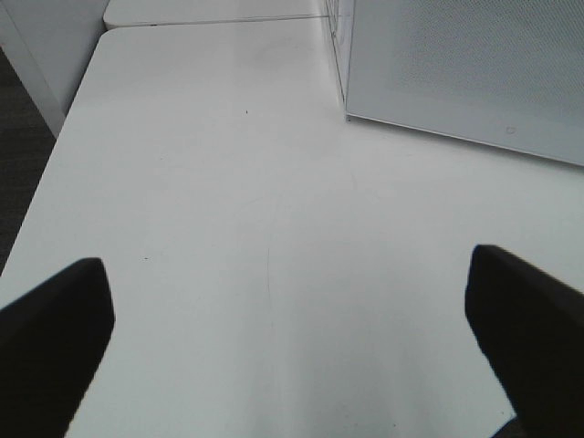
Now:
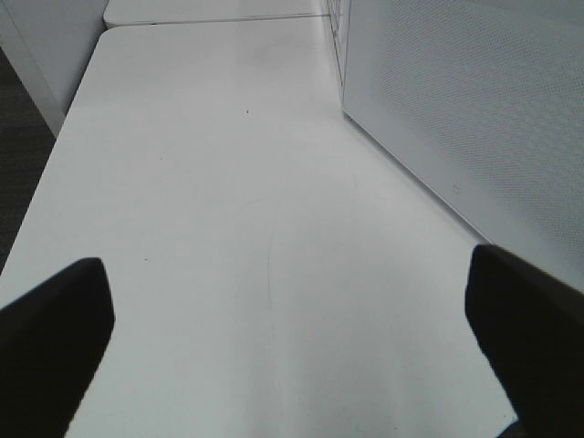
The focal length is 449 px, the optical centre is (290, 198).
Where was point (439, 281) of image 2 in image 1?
[437, 280]
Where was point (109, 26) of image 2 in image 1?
[109, 27]
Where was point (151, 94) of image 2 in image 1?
[150, 95]
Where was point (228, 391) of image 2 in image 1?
[228, 390]
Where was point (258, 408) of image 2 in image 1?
[258, 406]
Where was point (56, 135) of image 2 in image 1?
[56, 136]
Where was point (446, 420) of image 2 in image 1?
[445, 418]
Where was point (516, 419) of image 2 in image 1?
[514, 416]
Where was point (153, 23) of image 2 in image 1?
[153, 24]
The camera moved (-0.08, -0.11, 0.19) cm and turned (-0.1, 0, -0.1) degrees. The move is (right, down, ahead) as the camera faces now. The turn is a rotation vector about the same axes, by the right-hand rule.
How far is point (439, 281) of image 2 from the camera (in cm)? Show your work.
Same point in image 1: (437, 280)
Lens distortion: small
Without the rotation = (437, 280) rotated by (0.1, 0, 0.1) degrees = (437, 279)
Disparity in x = 437 - 439 = -2 px, too small to triangulate
Depth ≈ 39.8 cm
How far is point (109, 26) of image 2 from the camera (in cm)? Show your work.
Same point in image 1: (109, 27)
Lens distortion: small
Without the rotation = (109, 27) rotated by (0.1, 0, 0.1) degrees = (109, 26)
Disparity in x = 109 - 109 = 0 px, too small to triangulate
Depth ≈ 70.6 cm
